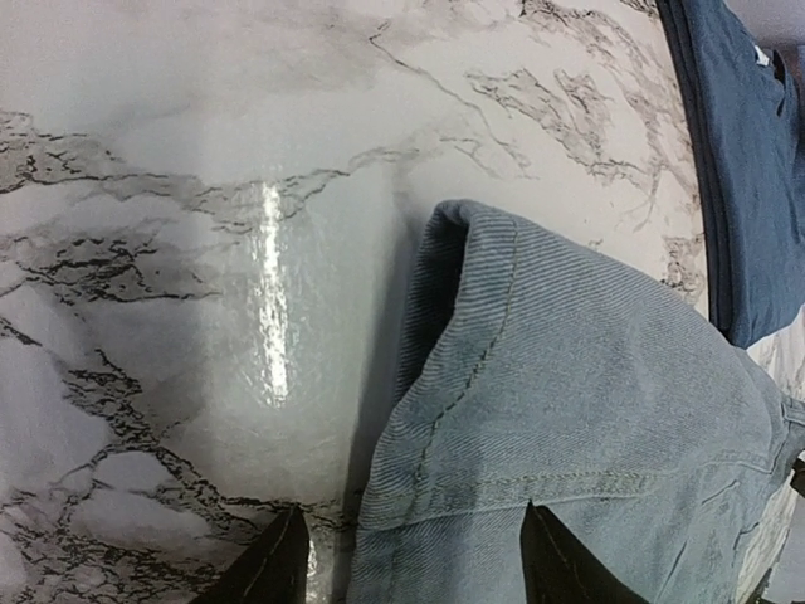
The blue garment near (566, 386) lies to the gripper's right.
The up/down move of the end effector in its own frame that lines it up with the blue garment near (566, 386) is 2.2 cm up.
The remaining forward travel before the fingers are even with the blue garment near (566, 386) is 3.0 cm.
